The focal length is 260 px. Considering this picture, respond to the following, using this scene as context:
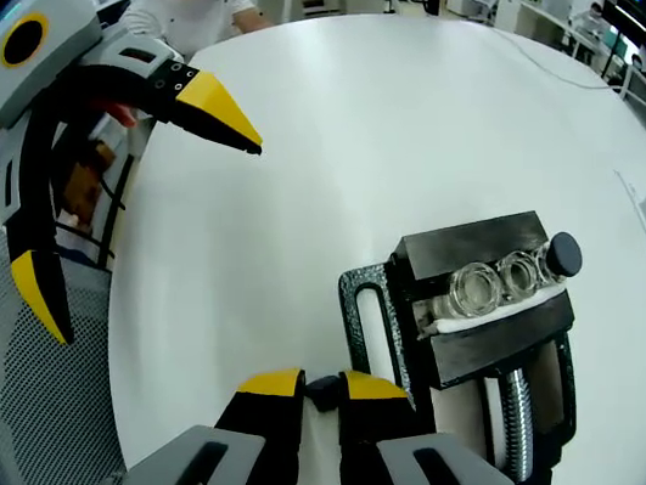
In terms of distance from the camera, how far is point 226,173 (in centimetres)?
18.7

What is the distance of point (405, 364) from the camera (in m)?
0.11

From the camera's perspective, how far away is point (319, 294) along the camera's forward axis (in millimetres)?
139

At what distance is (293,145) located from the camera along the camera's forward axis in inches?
7.52

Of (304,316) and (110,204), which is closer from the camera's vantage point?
(304,316)

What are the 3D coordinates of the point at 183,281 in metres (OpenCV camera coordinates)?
(-0.092, 0.025, 0.151)

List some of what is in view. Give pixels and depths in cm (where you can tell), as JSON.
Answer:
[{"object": "capped vial", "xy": [560, 254]}, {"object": "vise", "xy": [470, 247], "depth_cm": 9.4}, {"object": "held stopper", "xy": [323, 383], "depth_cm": 11.2}]

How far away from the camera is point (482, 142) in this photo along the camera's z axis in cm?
17.6

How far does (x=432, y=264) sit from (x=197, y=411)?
0.15 metres

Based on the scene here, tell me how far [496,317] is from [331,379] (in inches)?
3.17

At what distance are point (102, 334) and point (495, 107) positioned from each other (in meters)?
0.43

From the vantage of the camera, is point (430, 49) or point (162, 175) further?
point (430, 49)

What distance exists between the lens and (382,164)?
0.567 ft

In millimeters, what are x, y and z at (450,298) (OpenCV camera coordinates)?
(47, 21, 86)

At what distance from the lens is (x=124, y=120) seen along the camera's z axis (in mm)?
127

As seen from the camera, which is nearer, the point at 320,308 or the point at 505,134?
the point at 320,308

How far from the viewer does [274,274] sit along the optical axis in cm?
14.7

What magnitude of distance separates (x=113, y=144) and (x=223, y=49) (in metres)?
1.56
